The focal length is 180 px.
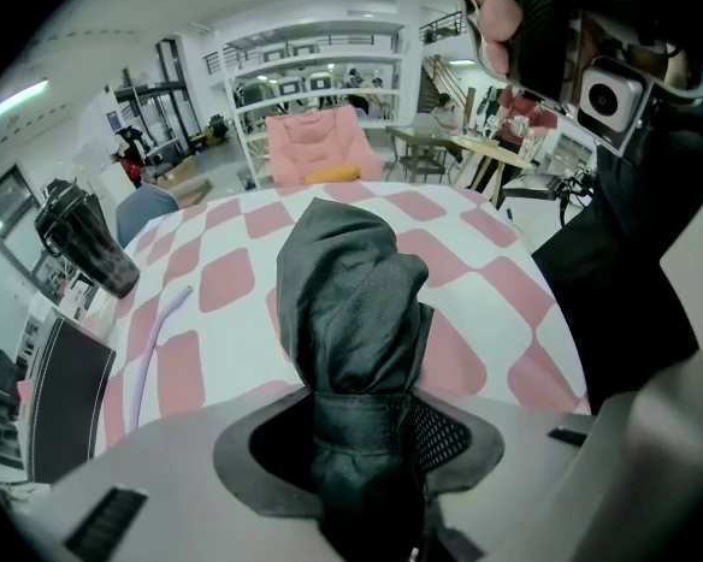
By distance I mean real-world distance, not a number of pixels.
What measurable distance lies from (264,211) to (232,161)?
419.8 cm

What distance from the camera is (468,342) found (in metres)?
0.130

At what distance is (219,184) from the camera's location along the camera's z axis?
2.600m

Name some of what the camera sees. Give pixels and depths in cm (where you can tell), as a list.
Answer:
- folded umbrella [344, 296]
- pink-and-white checked table [480, 283]: 16.4 cm

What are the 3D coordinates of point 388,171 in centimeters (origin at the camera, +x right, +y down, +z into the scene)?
(45.9, -142.3, 215.1)

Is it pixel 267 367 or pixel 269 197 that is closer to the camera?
pixel 267 367

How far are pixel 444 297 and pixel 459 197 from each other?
213mm

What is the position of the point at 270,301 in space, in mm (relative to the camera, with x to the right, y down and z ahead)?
(-78, 19, 167)

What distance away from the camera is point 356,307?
0.075 m

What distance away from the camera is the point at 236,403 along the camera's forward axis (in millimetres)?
117

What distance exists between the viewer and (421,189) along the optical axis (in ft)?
0.927

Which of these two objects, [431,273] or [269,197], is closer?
[431,273]

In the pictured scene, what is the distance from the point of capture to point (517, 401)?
9.4cm

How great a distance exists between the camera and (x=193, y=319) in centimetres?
15.9

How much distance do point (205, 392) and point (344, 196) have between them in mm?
298

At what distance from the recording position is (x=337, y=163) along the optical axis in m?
1.152

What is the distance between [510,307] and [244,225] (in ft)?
1.159

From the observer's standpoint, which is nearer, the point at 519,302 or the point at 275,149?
the point at 519,302
